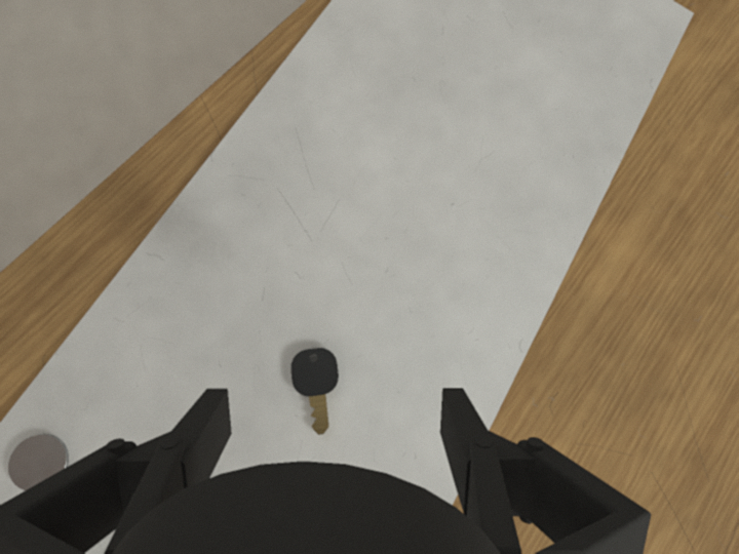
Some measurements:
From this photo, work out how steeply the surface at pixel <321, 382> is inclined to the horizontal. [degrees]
0
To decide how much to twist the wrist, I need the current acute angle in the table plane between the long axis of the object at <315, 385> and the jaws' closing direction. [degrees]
83
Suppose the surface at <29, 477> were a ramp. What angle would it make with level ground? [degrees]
0
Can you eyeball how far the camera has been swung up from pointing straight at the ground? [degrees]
13
